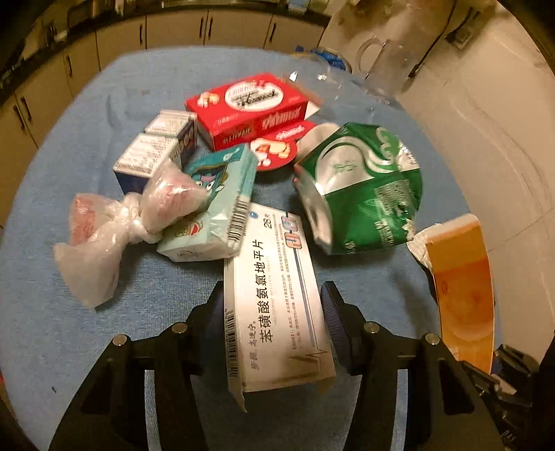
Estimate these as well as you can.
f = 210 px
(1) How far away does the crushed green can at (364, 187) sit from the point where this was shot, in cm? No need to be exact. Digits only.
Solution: 12
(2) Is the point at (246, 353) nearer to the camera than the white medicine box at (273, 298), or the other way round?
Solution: point at (246, 353)
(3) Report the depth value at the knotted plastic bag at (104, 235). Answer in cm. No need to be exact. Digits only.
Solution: 8
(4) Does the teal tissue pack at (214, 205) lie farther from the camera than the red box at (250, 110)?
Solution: no
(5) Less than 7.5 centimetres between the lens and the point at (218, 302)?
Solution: no
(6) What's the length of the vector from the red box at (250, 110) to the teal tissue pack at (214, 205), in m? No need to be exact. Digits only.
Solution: 0.11
